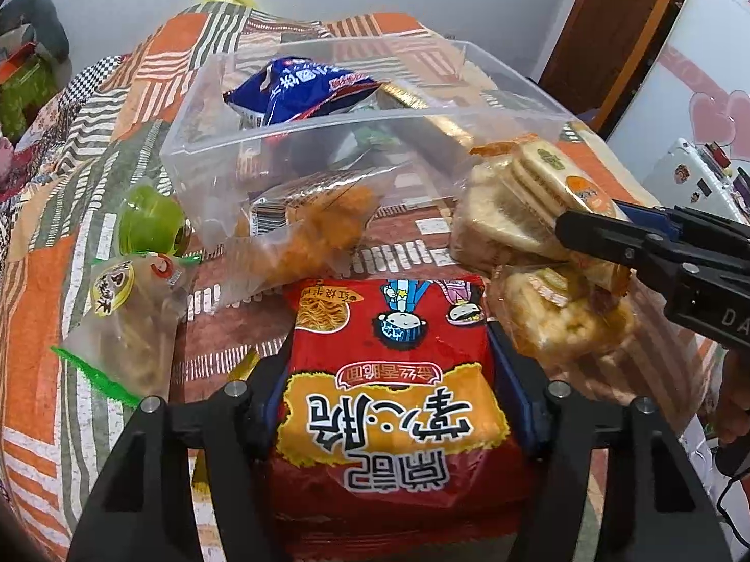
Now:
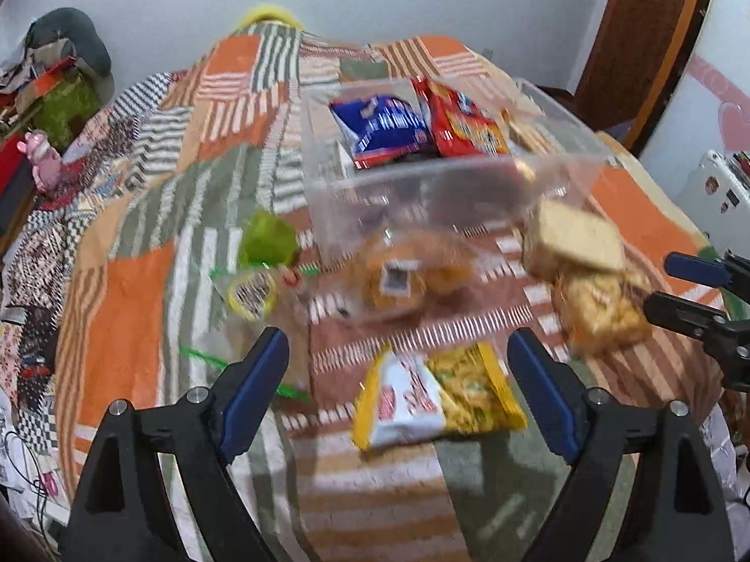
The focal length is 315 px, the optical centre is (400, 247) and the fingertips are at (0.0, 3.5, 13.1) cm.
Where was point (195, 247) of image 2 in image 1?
[93, 234]
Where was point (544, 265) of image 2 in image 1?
[476, 253]
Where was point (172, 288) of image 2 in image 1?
[69, 279]
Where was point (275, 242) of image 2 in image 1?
[154, 224]
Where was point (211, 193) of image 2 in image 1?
[115, 174]
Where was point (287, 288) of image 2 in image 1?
[155, 279]
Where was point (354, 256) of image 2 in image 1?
[234, 234]
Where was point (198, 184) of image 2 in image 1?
[106, 165]
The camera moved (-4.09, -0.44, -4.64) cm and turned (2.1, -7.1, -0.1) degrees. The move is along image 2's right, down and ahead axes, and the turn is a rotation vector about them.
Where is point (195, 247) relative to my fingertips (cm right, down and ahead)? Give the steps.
Match in image 1: (93, 234)
Lens distortion: too large to triangulate
Depth ≈ 23.0 cm
Right of the camera ≈ -17.7 cm
Down from the camera ≈ 0.0 cm
Offset = (right, down, depth) - fingertips = (-17.7, 0.0, 23.0) - (0.0, 3.5, 13.1) = (-17.7, -3.5, 9.9) cm
Between the fingers? no
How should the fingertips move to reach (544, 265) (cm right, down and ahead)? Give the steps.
Match in image 1: (476, 253)
Lens distortion: too large to triangulate
Depth ≈ 20.7 cm
Right of the camera ≈ 10.2 cm
Down from the camera ≈ 1.3 cm
Offset = (right, down, depth) - fingertips = (10.2, 1.3, 20.7) - (0.0, 3.5, 13.1) = (10.2, -2.2, 7.6) cm
Between the fingers? no
